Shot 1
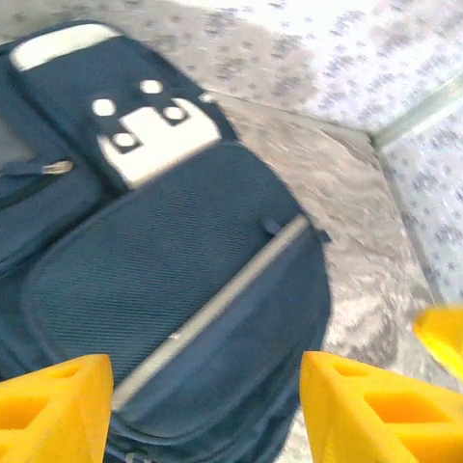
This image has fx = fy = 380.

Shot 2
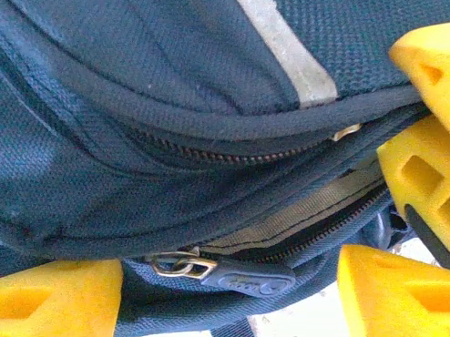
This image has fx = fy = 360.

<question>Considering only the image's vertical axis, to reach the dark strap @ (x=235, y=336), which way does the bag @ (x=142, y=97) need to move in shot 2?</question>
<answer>Down.</answer>
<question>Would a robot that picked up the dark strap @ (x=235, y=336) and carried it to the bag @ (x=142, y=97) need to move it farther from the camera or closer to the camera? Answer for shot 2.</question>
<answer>Closer.</answer>
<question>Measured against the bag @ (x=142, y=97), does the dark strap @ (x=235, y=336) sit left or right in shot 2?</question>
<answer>Right.</answer>
